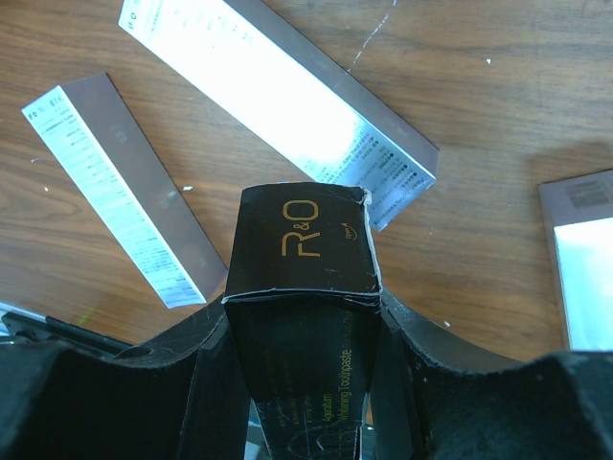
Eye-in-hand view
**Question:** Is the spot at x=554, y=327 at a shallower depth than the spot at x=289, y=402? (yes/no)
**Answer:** no

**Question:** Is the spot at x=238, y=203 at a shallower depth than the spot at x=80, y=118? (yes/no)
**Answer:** no

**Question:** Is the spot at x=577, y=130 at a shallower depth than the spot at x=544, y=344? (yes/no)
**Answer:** yes

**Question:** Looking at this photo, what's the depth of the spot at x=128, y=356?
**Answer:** 7.0 cm

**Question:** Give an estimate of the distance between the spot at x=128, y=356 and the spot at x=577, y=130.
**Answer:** 21.0 cm

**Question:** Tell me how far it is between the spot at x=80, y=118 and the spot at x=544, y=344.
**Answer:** 33.3 cm

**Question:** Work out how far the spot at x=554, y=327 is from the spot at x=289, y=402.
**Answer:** 20.5 cm

